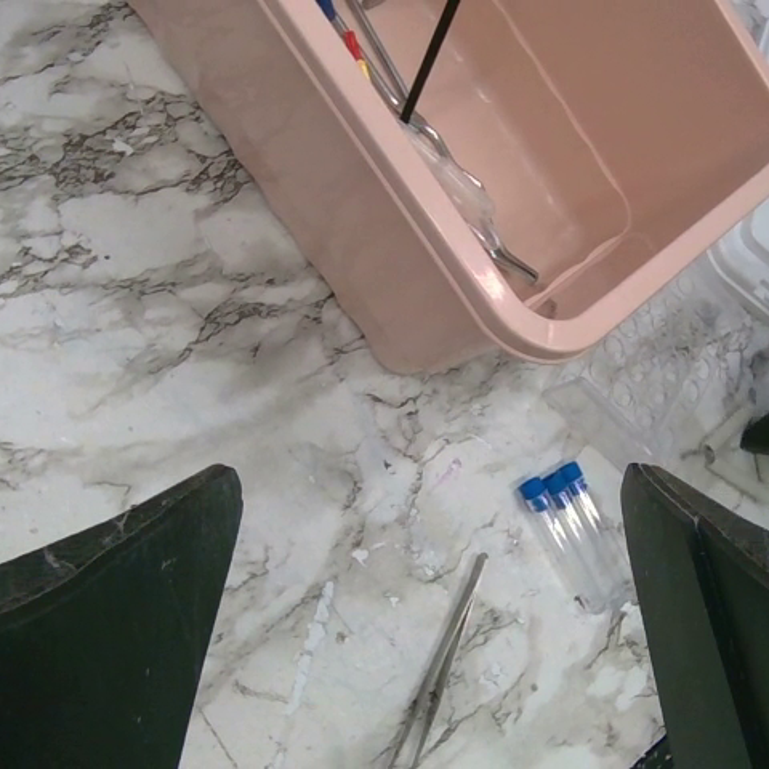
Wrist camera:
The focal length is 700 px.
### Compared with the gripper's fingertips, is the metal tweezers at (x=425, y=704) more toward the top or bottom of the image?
bottom

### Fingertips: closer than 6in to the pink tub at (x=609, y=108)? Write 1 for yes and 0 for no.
0

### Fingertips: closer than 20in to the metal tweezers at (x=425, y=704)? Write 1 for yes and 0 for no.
1

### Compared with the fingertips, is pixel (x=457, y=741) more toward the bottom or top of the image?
bottom

